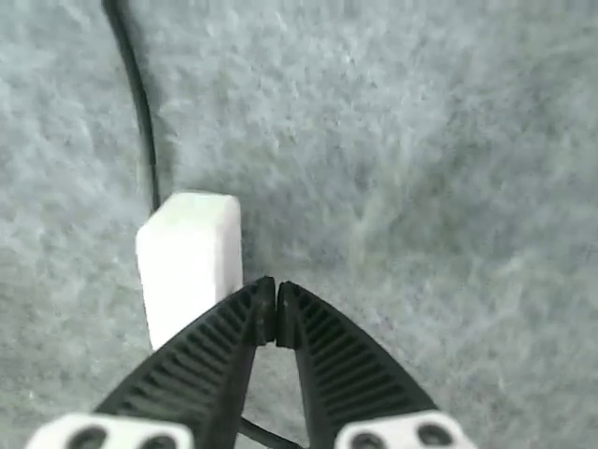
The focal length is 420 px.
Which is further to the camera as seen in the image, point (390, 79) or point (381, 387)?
point (390, 79)

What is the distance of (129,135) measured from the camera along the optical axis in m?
0.121

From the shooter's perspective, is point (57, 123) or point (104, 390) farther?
point (104, 390)

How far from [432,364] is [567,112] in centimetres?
8.9

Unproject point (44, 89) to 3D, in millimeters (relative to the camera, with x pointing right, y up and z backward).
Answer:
(-73, 38, -117)

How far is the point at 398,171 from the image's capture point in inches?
4.86

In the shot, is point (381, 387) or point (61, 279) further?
point (61, 279)

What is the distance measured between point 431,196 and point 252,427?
10.3 cm

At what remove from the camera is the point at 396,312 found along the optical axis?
0.139 meters

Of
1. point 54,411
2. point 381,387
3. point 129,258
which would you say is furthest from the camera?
point 54,411

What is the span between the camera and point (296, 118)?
0.390 ft

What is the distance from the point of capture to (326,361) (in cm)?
9.5

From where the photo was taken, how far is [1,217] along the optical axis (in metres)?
0.129

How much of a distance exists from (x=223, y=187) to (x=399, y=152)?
0.172ft

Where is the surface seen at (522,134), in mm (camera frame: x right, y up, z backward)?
(61, 26, -120)

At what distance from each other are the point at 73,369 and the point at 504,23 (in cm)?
17.3

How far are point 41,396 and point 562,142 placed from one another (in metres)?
0.192

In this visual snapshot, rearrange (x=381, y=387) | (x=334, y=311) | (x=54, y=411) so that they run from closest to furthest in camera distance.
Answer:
(x=381, y=387) → (x=334, y=311) → (x=54, y=411)

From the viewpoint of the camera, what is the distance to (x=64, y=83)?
0.382ft

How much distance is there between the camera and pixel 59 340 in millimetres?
144

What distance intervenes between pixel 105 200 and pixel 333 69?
0.077 meters

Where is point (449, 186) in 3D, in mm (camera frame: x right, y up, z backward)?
(42, 11, -125)

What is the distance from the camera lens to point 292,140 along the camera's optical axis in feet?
0.396
